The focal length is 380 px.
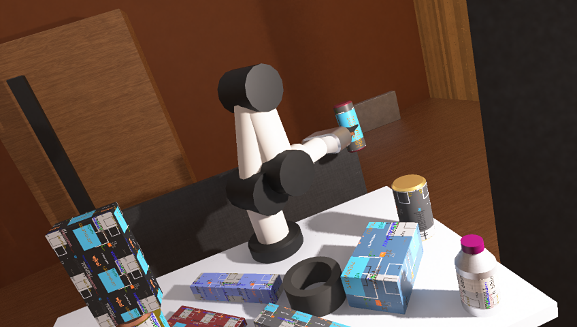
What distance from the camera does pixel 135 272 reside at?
1.817 feet

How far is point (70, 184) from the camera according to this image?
1.911 m

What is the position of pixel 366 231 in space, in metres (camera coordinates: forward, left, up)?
(0.731, -0.149, -0.131)

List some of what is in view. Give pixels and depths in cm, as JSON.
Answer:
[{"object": "box", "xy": [238, 287], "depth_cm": 74.1}, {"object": "can", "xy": [414, 204], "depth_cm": 72.9}]

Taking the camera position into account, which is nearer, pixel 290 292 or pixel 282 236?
pixel 290 292

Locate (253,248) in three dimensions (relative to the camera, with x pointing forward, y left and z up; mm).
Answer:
(859, 79, -192)

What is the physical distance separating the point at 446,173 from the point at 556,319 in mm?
1666

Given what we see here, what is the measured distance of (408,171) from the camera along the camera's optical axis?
284.1cm

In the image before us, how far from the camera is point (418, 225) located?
74.5cm

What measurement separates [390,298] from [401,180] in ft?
0.808

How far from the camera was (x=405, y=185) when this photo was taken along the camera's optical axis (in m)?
0.736

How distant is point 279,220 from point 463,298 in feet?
1.329

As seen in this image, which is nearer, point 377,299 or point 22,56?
point 377,299

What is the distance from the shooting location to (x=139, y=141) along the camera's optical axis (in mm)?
2243

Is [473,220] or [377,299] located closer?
[377,299]

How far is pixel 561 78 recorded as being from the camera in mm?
773

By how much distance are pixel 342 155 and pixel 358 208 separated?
10.45 inches

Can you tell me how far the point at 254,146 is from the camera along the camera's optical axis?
80.0 cm
